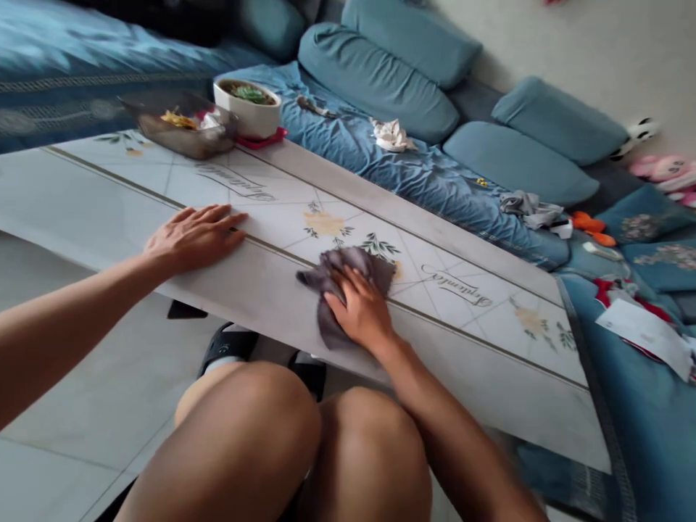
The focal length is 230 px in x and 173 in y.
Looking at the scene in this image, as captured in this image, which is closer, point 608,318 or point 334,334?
point 334,334

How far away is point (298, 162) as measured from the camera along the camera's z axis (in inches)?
24.56

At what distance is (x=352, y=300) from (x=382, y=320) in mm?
64

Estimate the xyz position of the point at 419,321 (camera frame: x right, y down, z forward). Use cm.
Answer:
(14.1, 15.8, 44.3)

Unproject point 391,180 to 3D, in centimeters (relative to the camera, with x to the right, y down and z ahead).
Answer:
(18.3, -44.5, 93.7)

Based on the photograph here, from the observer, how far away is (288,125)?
0.873 metres

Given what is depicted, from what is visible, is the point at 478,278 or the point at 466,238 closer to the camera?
the point at 478,278

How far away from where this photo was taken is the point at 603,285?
3.100 feet

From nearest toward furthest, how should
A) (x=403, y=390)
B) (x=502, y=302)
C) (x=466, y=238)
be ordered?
(x=403, y=390) < (x=502, y=302) < (x=466, y=238)

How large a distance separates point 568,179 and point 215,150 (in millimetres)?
1682

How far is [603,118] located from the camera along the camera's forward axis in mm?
961

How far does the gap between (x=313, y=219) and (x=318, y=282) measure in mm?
215

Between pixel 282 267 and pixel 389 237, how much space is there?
0.276 m

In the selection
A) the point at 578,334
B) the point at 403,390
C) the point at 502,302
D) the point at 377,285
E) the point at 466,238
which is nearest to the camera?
the point at 403,390

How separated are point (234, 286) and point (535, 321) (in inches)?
28.38

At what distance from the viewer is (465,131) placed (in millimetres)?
1186

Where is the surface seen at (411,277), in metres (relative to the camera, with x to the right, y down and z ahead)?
(0.140, 0.047, 0.498)

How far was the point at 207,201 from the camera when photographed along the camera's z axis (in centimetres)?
42.5

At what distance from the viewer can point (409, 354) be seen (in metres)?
0.328

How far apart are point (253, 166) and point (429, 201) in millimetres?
708

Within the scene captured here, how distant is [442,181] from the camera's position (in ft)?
3.243

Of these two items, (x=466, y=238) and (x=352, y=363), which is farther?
(x=466, y=238)

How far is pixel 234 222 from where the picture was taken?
1.327 ft
